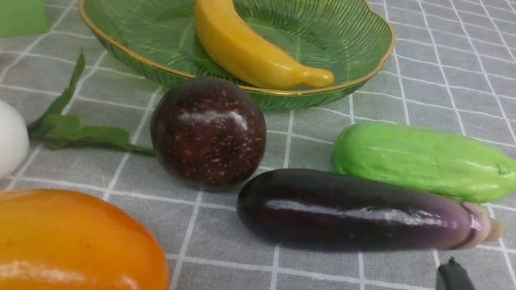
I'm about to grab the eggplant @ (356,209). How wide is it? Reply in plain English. The eggplant @ (356,209): about 4.0 centimetres.
